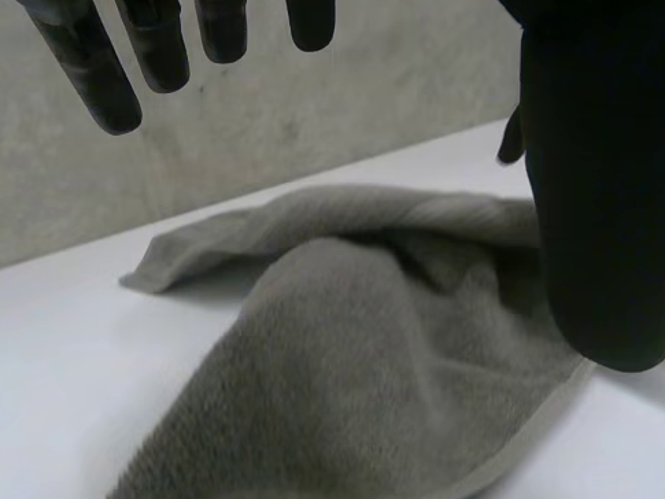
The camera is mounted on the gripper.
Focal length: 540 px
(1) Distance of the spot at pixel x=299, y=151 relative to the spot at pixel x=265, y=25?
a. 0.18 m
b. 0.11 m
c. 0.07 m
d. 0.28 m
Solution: a
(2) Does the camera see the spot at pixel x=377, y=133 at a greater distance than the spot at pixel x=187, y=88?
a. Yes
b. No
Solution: a
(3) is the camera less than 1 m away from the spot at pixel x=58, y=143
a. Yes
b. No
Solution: a
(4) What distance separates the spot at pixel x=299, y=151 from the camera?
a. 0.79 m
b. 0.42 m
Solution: a
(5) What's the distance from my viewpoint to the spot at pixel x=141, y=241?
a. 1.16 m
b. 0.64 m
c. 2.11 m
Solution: b
